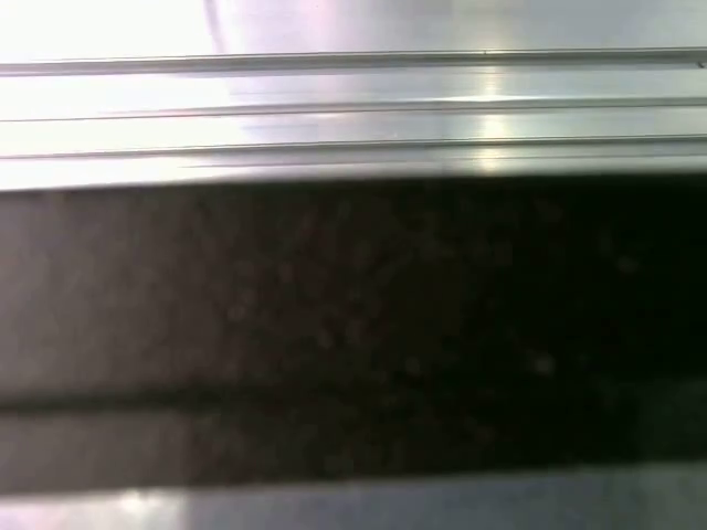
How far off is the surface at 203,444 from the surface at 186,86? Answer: 5.8 inches
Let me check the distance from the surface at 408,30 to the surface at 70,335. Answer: 7.3 inches
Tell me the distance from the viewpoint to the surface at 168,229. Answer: 6.5 inches
